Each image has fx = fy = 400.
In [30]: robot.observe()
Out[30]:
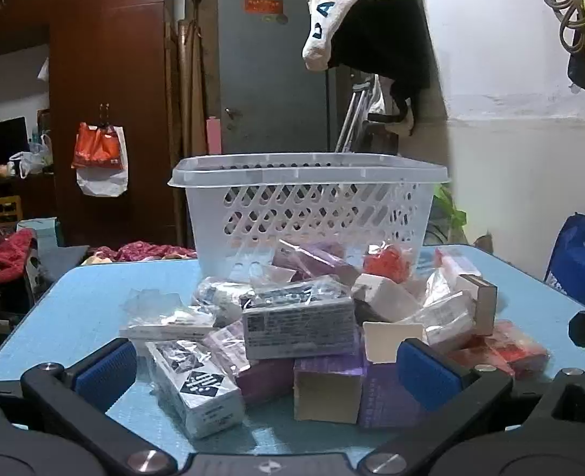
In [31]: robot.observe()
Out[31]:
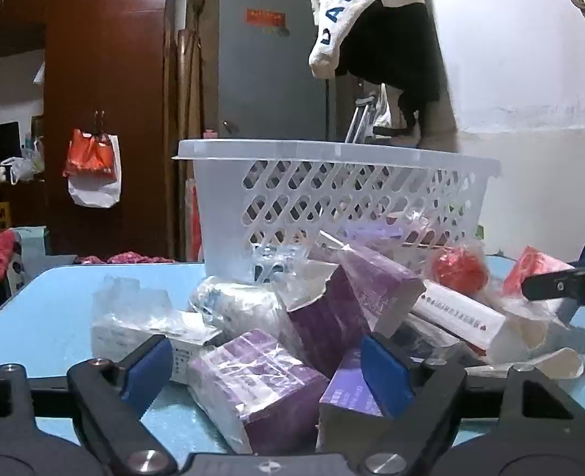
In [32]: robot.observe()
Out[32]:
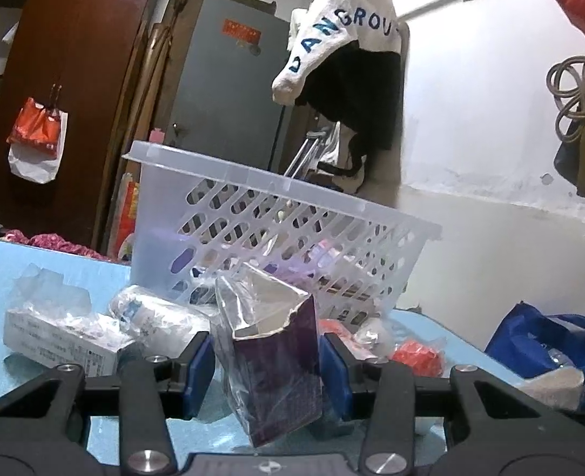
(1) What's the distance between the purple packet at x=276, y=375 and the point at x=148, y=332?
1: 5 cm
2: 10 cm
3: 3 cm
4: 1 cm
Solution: 2
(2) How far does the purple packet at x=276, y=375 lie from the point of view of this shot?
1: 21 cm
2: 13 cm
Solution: 2
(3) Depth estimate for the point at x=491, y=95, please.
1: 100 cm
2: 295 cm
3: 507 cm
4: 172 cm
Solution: 1
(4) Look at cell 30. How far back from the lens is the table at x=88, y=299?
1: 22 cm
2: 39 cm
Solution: 2
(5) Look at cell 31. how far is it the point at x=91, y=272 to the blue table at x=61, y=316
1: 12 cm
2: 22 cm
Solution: 1
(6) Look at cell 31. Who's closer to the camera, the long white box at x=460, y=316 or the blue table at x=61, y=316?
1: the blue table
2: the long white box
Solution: 2
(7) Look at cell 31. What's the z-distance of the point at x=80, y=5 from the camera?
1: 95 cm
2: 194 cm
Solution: 2
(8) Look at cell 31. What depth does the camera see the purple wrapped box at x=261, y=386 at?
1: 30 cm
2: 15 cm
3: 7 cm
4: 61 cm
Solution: 2
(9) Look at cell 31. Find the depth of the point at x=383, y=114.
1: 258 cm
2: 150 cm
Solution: 2
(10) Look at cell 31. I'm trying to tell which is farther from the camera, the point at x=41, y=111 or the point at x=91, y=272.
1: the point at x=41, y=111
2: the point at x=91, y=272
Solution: 1
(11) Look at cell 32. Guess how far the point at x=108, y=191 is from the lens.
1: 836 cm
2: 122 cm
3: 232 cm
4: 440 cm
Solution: 3
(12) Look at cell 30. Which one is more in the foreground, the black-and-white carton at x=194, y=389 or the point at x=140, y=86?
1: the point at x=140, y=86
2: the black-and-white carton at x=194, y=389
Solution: 2
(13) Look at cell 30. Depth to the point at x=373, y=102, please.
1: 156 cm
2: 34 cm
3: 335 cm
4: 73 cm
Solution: 1
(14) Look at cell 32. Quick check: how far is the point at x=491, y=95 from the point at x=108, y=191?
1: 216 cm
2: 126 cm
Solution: 1
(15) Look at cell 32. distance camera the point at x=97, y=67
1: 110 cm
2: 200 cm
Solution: 2
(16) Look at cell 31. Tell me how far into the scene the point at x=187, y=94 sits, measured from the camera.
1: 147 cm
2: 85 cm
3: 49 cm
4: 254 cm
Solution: 4
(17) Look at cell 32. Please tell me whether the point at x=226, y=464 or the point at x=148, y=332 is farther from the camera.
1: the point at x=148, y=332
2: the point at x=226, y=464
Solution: 1
